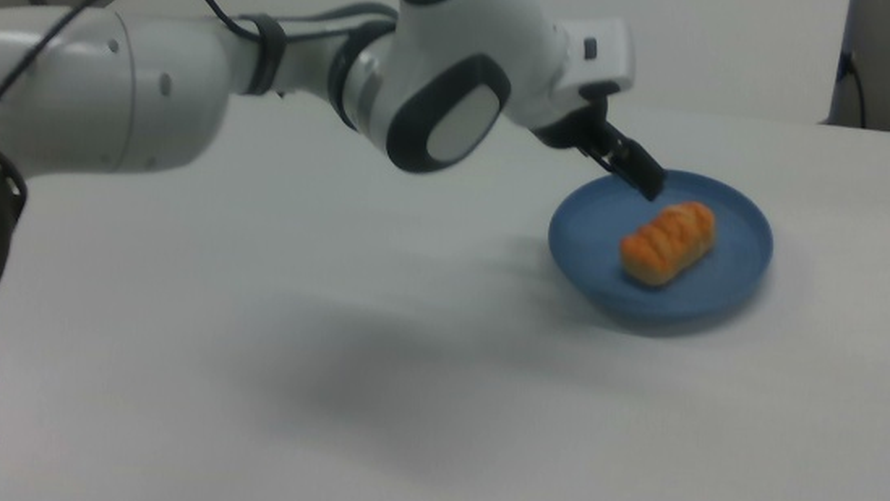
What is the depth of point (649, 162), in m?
0.877
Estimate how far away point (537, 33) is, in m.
0.776
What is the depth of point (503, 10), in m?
0.745
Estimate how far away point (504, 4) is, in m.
0.744
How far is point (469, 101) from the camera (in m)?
0.751
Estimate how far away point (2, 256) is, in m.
0.553
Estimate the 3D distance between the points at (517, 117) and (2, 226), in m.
0.443
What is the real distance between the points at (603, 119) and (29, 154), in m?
0.499
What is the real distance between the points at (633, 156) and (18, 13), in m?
0.526
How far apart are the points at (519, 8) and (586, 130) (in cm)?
16.4
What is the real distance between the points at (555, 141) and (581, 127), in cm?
2.8
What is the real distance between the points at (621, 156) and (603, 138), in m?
0.026
